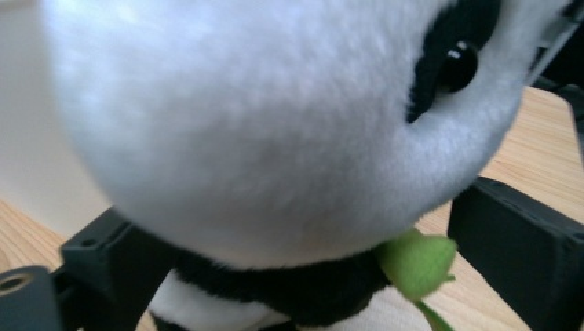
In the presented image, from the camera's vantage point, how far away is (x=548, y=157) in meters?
0.296

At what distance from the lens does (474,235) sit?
0.080 metres

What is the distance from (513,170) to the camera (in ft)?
0.916

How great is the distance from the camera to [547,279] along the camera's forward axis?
0.060 meters

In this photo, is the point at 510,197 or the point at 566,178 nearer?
the point at 510,197

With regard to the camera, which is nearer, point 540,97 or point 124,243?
point 124,243

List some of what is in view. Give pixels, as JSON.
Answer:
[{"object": "panda", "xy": [262, 137]}]

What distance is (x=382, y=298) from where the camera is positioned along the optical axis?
0.187 metres

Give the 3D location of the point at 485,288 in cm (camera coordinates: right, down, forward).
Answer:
(12.9, 8.2, 19.8)

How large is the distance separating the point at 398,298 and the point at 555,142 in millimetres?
268

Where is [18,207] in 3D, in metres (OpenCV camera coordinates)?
(-0.189, 0.029, 0.206)

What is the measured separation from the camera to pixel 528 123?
334 mm

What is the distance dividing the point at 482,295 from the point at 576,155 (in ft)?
0.715

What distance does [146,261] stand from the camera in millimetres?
70

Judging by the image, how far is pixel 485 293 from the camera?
19.6 centimetres

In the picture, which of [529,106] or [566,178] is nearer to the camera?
[566,178]

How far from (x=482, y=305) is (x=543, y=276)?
162 millimetres

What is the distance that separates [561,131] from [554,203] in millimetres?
125
